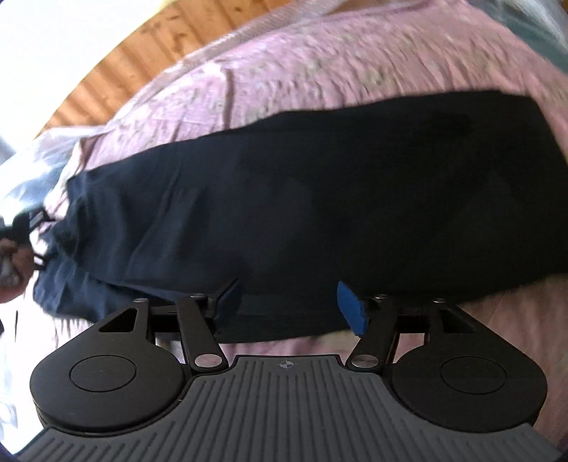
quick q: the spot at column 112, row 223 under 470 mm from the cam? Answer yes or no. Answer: yes
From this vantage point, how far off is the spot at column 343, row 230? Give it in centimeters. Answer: ~21.2 cm
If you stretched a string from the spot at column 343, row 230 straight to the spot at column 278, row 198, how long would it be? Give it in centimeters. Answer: ~6.9 cm
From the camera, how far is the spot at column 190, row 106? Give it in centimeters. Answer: ~46.7 cm
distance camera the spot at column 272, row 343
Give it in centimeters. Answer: ~20.1 cm
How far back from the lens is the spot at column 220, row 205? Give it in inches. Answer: ~10.6 in
